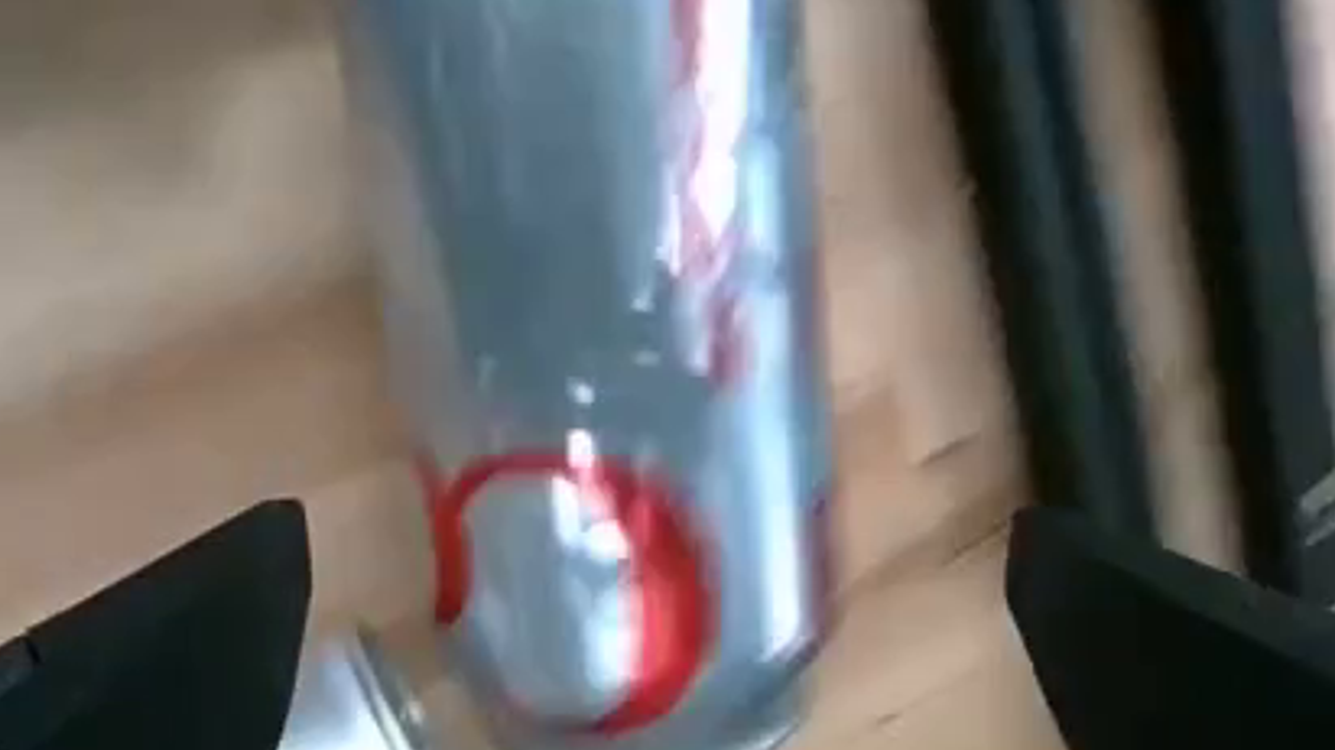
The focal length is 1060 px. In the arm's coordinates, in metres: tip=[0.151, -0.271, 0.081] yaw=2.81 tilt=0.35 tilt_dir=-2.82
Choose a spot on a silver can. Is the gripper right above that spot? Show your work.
Silver can: pixel (599, 316)
Spot straight below the gripper: (582, 454)
Gap right in the image ≈ 0.003 m
Gap up in the image ≈ 0.020 m
Image right, in the arm's axes = (cos(yaw), sin(yaw)) = (cos(2.81), sin(2.81)) = (-0.946, 0.326)
Image up, in the arm's axes = (-sin(yaw), cos(yaw)) = (-0.326, -0.946)
Move = gap right * image right + gap up * image up = 0.003 * (-0.946, 0.326) + 0.020 * (-0.326, -0.946) = (-0.009, -0.018) m
Target = tip + move = (0.151, -0.271) + (-0.009, -0.018) = (0.142, -0.289) m
Length of the move = sqrt((-0.009)^2 + (-0.018)^2) = 0.02012 m
Lined up (within 0.02 m)? 0.02012 >= 0.02, so no
